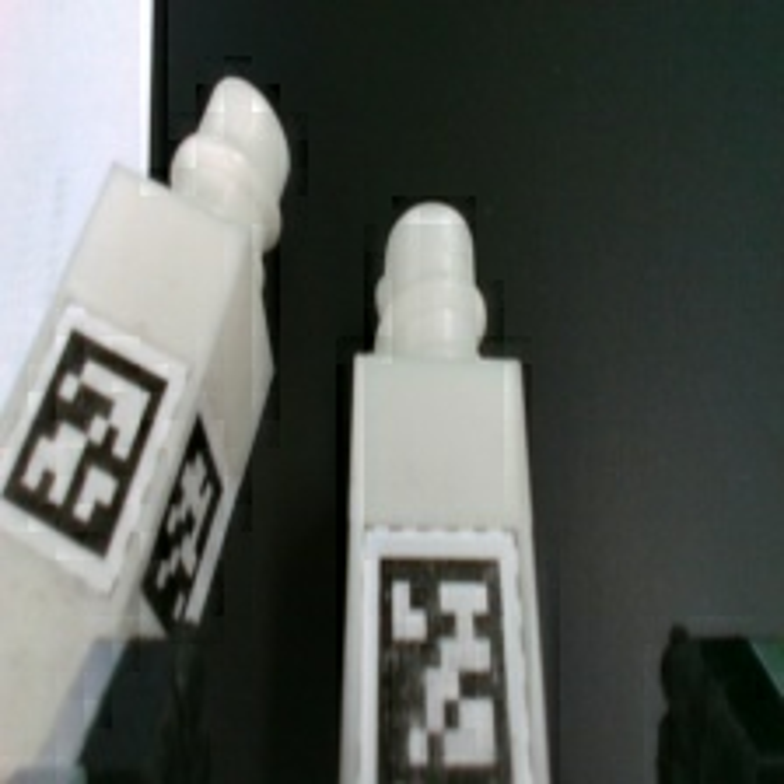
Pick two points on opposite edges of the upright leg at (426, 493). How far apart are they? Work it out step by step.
Physical size ≈ 3.0 cm
Edge pixels: (351, 493), (530, 493)
Apparent size = 530 - 351 = 179 px
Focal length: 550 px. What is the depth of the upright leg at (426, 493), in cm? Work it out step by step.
Depth = focal length · physical size / apparent size = 550 · 3.0 / 179 = 9.2 cm
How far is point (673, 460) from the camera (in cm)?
13.2
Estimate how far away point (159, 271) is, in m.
0.103
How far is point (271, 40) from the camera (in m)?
0.164
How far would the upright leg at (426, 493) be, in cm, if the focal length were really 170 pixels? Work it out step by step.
Depth = focal length · physical size / apparent size = 170 · 3.0 / 179 = 2.8 cm
